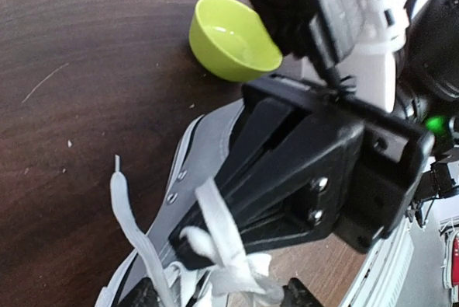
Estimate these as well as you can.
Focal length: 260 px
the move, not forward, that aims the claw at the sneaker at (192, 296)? left by 1.6 centimetres, down by 4.4 centimetres
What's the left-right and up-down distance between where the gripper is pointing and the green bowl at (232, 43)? right by 1.4 centimetres, up by 8.8 centimetres
